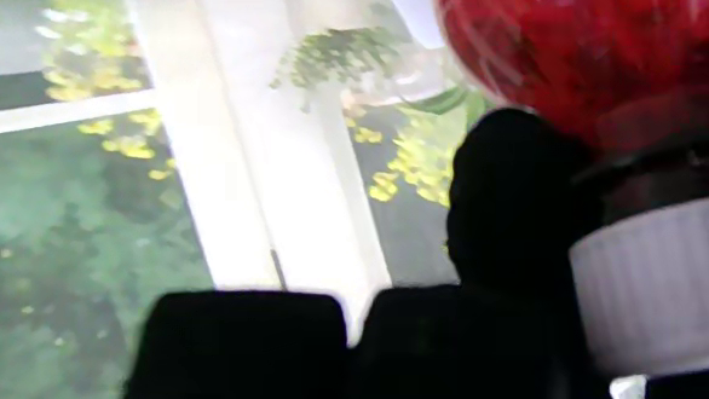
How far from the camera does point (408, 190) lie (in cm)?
58.2

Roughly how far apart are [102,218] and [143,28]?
131 millimetres

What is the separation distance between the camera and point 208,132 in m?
0.500

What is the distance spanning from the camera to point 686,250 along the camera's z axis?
0.076 meters

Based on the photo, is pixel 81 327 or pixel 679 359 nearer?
pixel 679 359

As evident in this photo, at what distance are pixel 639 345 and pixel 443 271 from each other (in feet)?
1.685

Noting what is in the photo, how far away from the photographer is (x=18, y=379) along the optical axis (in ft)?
1.414

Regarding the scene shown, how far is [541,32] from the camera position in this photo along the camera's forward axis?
0.093 m

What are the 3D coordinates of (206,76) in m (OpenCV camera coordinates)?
(-0.101, -0.088, 0.504)

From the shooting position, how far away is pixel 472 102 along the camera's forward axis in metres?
0.630

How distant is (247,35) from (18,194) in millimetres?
184

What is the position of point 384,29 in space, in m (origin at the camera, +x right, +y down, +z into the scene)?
(0.028, -0.150, 0.587)

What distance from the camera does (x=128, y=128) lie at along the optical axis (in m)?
0.474

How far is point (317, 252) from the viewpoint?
0.531 metres

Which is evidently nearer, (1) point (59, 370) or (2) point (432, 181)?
(1) point (59, 370)

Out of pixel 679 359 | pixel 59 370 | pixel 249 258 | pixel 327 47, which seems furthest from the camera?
pixel 327 47

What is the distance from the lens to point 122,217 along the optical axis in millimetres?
466

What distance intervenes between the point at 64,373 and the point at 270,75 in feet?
0.779

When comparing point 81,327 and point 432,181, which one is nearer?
point 81,327

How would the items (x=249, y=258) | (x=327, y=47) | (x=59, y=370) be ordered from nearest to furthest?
1. (x=59, y=370)
2. (x=249, y=258)
3. (x=327, y=47)

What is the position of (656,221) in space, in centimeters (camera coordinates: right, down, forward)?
(3.8, 0.3, 7.8)
